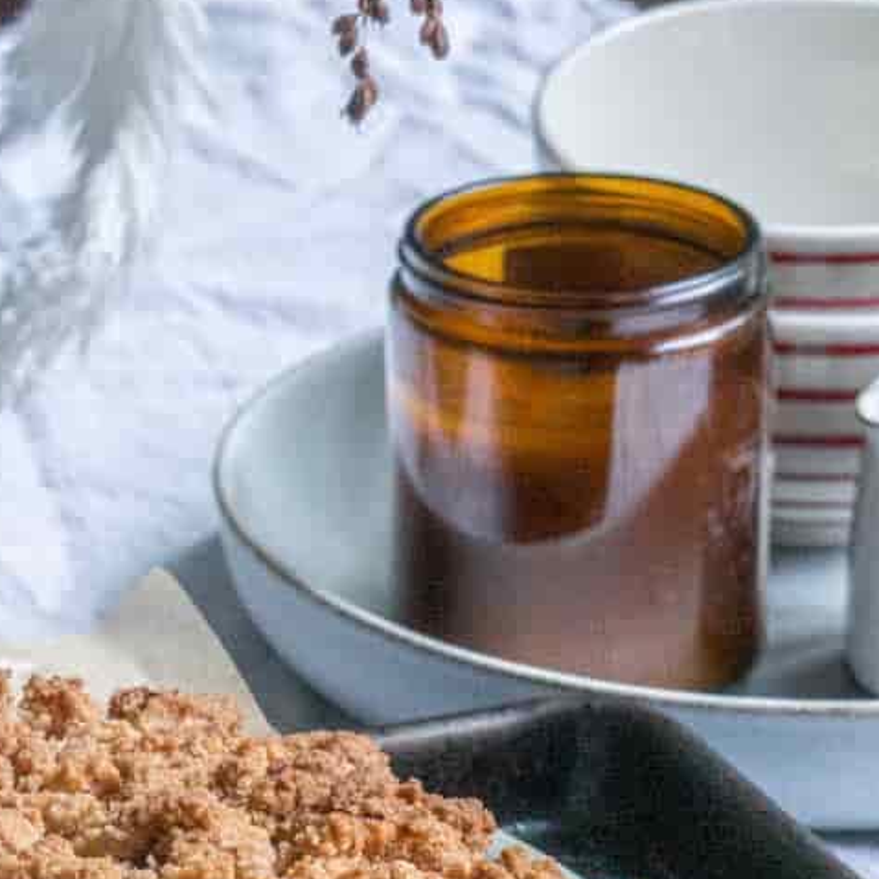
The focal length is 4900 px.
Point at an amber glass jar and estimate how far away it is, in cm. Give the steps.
Position in the image: (580, 425)
Endpoints: (558, 177), (613, 679)
Size in the image = √((613 − 558)² + (679 − 177)²) = 505 px
Physical size ≈ 9.4 cm
Distance = focal length × physical size ÷ size in the image = 4900 × 9.4 ÷ 505 = 91.2 cm
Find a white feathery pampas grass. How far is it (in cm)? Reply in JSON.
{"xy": [105, 111], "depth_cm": 101.5}
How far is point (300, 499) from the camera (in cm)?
99.0
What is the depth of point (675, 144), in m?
1.068
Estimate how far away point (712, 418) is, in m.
0.901
